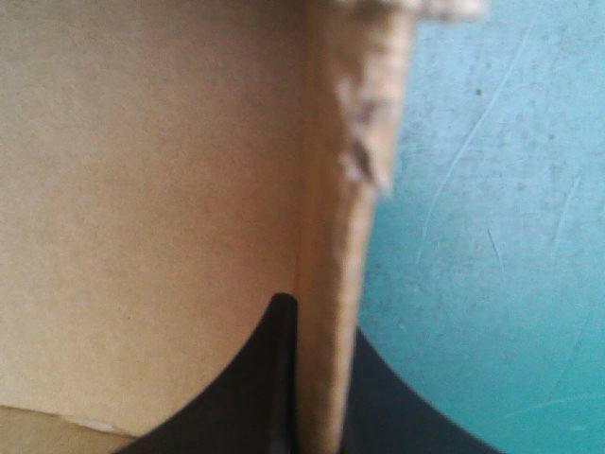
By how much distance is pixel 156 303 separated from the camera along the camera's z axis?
0.189 meters

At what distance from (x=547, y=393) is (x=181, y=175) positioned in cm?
16.9

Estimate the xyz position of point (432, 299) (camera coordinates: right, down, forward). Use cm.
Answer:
(5.2, 3.7, 18.4)

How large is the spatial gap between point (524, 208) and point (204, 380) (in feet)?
0.470

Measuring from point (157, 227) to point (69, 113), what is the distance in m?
0.053

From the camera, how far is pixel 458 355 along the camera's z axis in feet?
0.618

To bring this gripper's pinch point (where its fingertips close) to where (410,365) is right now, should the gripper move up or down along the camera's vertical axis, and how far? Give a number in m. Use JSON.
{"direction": "down", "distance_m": 0.033}

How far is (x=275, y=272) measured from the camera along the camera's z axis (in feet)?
0.603

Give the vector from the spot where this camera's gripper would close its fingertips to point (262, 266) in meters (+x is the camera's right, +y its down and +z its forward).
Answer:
(-0.017, -0.008, 0.061)

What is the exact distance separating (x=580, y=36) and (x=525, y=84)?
2.4cm

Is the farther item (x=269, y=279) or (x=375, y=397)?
(x=269, y=279)

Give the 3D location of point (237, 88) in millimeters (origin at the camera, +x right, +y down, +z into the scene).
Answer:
(-23, -42, 170)

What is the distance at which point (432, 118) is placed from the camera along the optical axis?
0.171m

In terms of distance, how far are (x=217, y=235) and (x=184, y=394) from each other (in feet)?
0.230

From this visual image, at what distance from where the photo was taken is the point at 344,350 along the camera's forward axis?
0.295 feet

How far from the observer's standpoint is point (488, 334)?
0.610ft

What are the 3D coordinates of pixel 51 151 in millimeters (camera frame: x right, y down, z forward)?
(-94, -20, 178)

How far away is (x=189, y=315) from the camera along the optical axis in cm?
18.9

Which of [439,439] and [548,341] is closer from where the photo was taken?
[439,439]

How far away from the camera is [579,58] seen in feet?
0.541

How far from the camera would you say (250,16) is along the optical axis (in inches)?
6.50

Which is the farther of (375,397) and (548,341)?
(548,341)

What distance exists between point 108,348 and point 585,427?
0.649 feet

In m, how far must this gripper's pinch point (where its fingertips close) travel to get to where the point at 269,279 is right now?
0.064

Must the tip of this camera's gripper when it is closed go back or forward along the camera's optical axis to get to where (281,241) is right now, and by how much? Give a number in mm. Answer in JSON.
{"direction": "forward", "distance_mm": 59}
